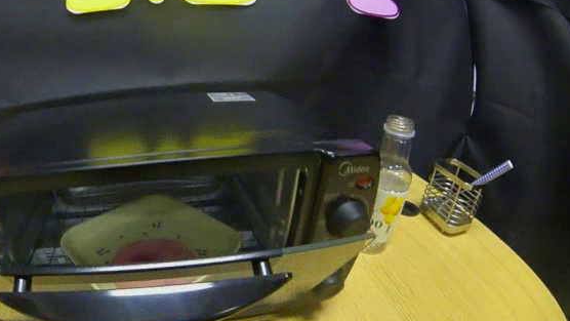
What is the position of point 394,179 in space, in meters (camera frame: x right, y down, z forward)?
(0.126, 0.020, 0.359)

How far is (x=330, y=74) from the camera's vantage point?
2.127 ft

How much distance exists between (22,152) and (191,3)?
44.2cm

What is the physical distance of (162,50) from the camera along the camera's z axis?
1.617 ft

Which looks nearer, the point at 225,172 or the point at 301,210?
the point at 225,172

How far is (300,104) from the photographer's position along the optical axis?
636mm

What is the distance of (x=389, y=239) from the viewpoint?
1.266 feet

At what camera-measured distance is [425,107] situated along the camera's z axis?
0.78 metres

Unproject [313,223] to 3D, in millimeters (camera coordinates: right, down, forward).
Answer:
(21, 48, 228)

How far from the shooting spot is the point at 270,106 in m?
0.33

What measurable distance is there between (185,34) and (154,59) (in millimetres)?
75

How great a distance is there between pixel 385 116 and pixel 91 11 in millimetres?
644

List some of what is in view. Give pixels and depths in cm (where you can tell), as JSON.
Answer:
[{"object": "electric oven", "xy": [157, 231]}, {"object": "door handle", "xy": [141, 303], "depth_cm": 11.3}]

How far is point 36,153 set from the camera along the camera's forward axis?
6.77 inches

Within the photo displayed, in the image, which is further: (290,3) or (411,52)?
(411,52)

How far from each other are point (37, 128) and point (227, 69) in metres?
0.37

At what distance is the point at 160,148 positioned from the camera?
189 millimetres

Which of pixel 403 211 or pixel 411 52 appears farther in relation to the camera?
pixel 411 52
